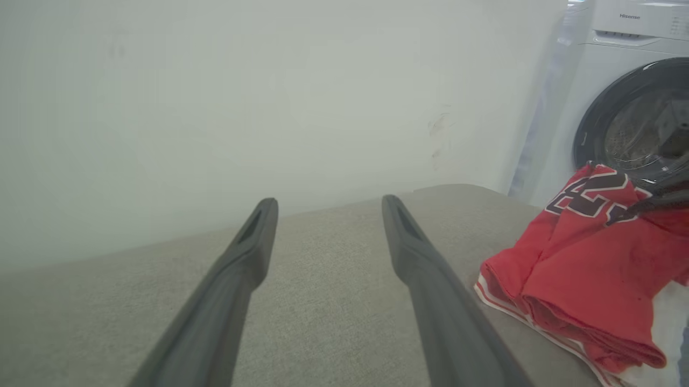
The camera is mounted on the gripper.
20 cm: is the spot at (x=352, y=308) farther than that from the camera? yes
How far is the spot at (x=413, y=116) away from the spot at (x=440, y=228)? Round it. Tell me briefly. Around 39 cm, point to point.
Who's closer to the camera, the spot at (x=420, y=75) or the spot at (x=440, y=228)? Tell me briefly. It's the spot at (x=440, y=228).
